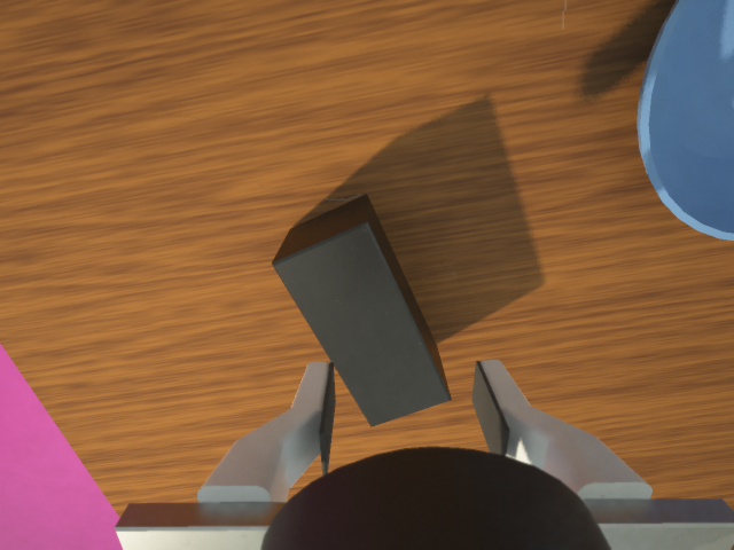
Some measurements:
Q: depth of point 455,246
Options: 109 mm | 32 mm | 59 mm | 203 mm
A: 203 mm
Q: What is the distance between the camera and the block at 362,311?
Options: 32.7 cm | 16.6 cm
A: 16.6 cm
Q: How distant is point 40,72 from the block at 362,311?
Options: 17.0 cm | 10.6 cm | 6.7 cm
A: 17.0 cm
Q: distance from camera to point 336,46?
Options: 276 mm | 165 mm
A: 165 mm
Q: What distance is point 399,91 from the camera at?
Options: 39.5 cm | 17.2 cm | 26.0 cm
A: 17.2 cm
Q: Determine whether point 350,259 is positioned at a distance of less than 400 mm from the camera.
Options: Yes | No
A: Yes
